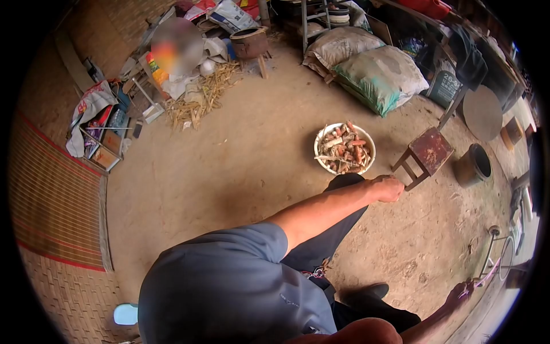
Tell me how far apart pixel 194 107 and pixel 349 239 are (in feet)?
5.309

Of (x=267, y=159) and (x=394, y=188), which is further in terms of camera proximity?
(x=267, y=159)

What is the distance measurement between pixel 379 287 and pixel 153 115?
245.1 centimetres

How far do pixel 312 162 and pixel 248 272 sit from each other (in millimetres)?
901

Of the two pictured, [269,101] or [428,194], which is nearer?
[428,194]

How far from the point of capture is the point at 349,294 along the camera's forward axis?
0.685 m

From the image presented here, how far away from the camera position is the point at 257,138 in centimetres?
120.4

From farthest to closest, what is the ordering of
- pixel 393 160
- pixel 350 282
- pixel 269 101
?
pixel 269 101 → pixel 393 160 → pixel 350 282

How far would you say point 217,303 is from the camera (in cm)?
14.2

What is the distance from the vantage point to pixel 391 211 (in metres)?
0.830

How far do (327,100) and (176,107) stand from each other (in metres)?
1.427

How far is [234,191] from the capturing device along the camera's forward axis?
1075 millimetres

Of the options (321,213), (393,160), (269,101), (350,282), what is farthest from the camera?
(269,101)

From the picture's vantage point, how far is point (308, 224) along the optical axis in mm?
364

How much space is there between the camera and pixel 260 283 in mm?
207

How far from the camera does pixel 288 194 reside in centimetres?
100.0

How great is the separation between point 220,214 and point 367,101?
4.059ft

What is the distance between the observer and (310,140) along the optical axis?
3.699 ft

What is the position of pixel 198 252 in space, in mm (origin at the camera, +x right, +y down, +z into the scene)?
(-82, 84, 159)

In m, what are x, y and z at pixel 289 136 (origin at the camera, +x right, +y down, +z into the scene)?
(0.090, -0.245, 1.156)

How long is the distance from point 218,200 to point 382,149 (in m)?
1.096

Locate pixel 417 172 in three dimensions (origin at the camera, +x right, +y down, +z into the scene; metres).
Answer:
(0.922, -0.004, 0.874)
